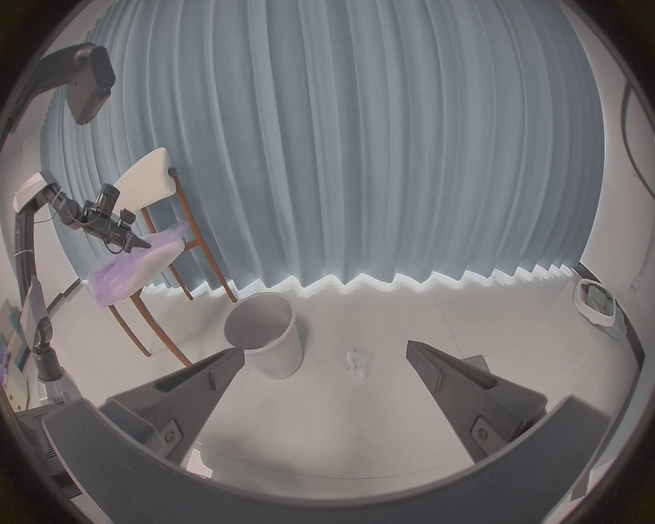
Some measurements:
distant one of the spot at pixel (269,187), the spot at pixel (306,126) = spot at pixel (269,187)
closer to camera (the spot at pixel (363,136) vs the spot at pixel (451,284)) = spot at pixel (363,136)
Euclidean distance the spot at pixel (294,339) to the spot at pixel (324,150) (centimeters) = 62.0
the spot at pixel (451,284)–the spot at pixel (269,187) distance (centimeters) = 102.2
sensor-to-spot at pixel (294,339) distance (centimeters) = 48.8
the spot at pixel (395,369) depth value (centimeters) = 52.3
sensor-to-spot at pixel (324,150) distance (centimeters) = 54.8
distance between the spot at pixel (363,136) and the spot at pixel (306,126) (centimeters) = 20.8
